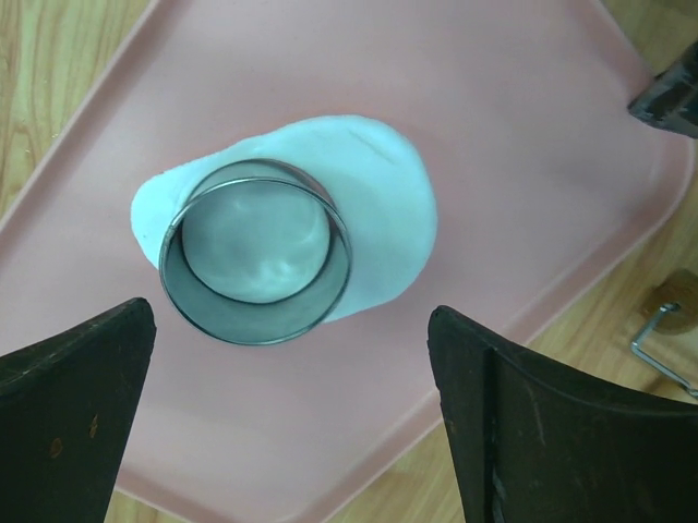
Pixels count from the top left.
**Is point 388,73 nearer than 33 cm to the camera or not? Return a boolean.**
True

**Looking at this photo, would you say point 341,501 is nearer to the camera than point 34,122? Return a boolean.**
False

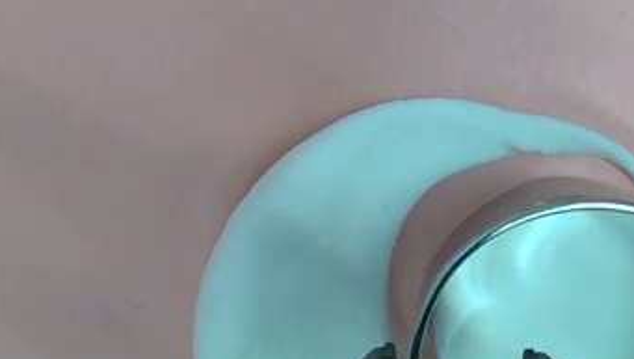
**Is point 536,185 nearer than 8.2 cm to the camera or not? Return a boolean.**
False

